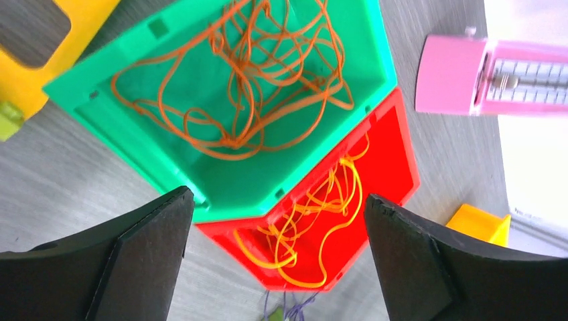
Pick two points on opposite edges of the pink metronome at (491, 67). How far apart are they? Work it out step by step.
Physical span: about 7.8 cm
Edge pixels: (491, 41), (491, 114)
Apparent span = 114 - 41 = 73 px
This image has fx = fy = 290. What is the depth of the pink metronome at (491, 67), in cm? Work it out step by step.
Distance = focal length * physical span / apparent span = 290 * 7.8 / 73 = 31.0 cm
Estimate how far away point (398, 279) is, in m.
0.11
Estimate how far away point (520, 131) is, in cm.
56.2
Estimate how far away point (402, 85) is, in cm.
34.7
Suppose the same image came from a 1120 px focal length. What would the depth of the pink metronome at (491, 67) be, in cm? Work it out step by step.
Distance = focal length * physical span / apparent span = 1120 * 7.8 / 73 = 119.7 cm
